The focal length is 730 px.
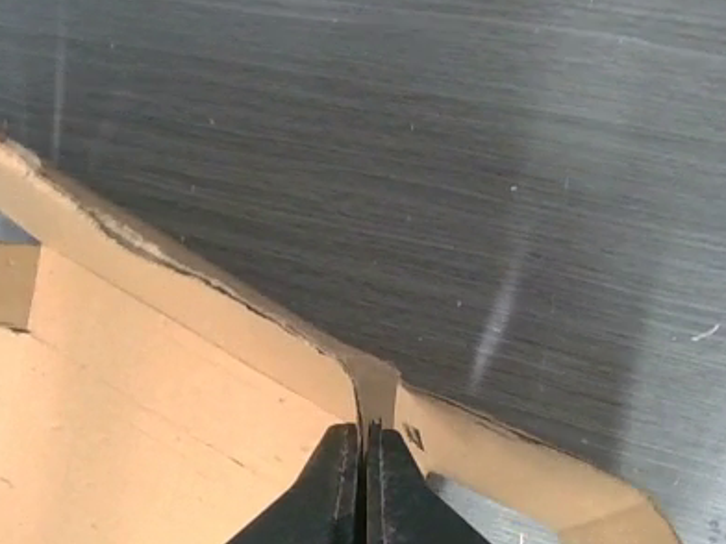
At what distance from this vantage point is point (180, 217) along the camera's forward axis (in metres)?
0.39

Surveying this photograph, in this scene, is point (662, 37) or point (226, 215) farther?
point (226, 215)

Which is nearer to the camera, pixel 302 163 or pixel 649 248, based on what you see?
pixel 649 248

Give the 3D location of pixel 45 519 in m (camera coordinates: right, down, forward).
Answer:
(-0.181, 0.141, 0.402)

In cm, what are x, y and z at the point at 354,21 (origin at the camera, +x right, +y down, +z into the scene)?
(-0.4, -11.2, 33.9)

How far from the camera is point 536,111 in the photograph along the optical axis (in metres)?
0.32

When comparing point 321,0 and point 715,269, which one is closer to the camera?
point 715,269

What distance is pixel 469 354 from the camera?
0.34 m

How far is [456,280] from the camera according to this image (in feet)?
1.11

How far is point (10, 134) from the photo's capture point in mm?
422

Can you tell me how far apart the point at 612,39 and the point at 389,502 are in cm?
25.9

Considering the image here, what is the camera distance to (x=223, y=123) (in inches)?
14.60

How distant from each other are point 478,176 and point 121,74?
0.20 meters

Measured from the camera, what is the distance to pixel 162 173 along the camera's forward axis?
38.8 cm

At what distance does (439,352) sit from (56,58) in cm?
25.8

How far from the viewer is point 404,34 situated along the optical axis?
0.33 m

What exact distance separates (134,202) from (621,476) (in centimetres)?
28.4
